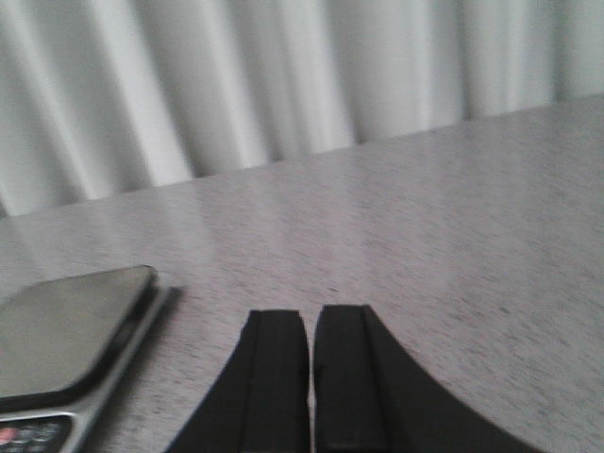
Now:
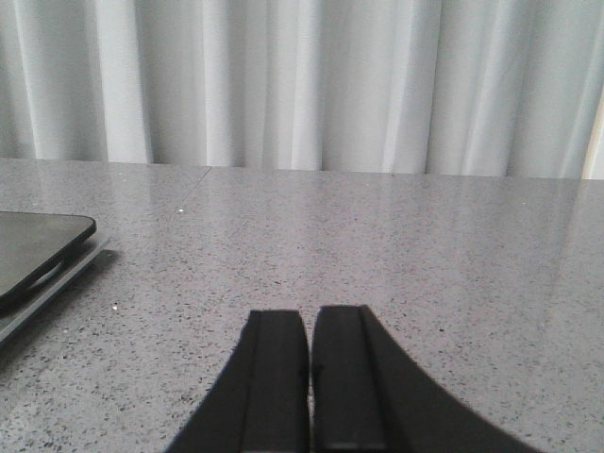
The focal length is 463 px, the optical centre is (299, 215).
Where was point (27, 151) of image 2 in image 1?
[80, 193]
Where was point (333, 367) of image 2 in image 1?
on the gripper
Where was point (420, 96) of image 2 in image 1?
[444, 42]
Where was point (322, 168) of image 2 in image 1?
[358, 141]
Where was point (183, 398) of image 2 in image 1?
hidden
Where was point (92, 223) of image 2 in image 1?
[149, 271]
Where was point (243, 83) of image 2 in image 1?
[260, 78]
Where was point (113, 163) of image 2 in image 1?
[160, 188]
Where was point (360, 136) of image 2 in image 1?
[389, 99]
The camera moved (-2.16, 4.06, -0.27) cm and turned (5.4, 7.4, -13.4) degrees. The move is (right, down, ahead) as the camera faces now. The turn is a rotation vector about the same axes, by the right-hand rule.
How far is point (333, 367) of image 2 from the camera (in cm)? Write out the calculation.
In image 1: it moves with the camera, so can't triangulate
Estimated depth ~ 8.7 cm
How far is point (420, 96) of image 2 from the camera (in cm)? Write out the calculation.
In image 1: (444, 42)
Lens distortion: small
Corrected for the turn = (444, 42) rotated by (-5.4, -7.4, 13.4) degrees = (407, 124)
Disparity in y = 124 - 96 = 28 px
Pixels from centre = 124 - 215 = -91 px
Depth = (focal length * move down - pixels from centre * move ahead) / disparity = (463 * 4.06 - (-91) * (-0.27)) / 28 = (1879.78 - 24.57) / 28 = 1855.21 / 28 = 66.3 cm
